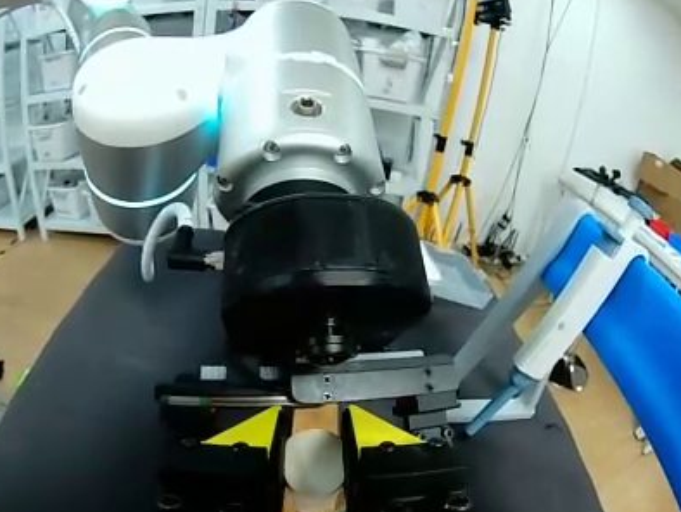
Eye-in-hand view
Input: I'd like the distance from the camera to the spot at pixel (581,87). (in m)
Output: 2.03 metres.
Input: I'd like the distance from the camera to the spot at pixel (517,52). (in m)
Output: 1.93 metres.
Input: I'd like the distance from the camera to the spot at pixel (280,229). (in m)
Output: 0.10 metres.
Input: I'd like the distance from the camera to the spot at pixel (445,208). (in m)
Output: 2.31 metres.
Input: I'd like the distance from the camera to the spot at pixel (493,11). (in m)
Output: 1.43 metres.
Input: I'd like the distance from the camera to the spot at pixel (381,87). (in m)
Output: 1.55 metres.
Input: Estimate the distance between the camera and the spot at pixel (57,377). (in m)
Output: 0.32 metres.
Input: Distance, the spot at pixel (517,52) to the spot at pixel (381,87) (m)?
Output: 1.20 metres.
